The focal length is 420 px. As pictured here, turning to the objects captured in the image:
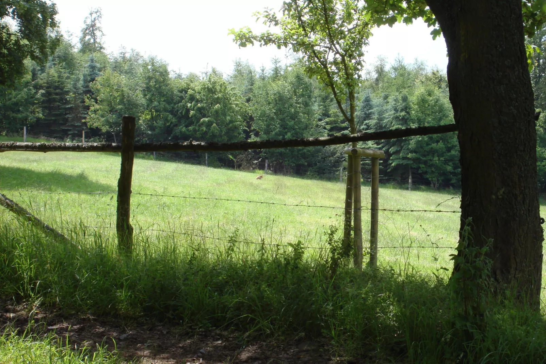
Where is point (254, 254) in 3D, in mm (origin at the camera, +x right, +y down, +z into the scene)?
(-197, 766, 4457)

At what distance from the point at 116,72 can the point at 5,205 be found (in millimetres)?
66465

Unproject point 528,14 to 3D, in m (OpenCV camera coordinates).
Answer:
(3.02, -1.97, 4.96)

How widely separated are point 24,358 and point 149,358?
811 millimetres

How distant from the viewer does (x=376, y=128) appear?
5290 cm

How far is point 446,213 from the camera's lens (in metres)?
20.4

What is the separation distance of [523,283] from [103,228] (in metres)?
4.87

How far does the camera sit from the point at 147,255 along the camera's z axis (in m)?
4.41

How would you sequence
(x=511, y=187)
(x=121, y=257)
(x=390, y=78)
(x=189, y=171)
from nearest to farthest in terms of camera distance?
(x=511, y=187) → (x=121, y=257) → (x=189, y=171) → (x=390, y=78)

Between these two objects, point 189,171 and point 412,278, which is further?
point 189,171

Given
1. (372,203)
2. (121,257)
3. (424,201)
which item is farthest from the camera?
(424,201)

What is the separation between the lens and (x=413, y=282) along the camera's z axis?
3.70 meters

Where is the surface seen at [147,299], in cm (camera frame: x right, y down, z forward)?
(-113, 106, 380)

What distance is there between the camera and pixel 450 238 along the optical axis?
12454mm

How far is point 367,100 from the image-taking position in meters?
54.4

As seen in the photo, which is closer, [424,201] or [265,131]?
[424,201]

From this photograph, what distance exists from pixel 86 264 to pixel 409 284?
3113 mm

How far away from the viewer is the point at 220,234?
8.29m

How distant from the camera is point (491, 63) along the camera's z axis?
11.2ft

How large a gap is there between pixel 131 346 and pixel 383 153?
354cm

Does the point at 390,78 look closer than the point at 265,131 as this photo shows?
No

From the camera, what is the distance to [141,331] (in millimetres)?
3530

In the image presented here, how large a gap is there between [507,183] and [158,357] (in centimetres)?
307
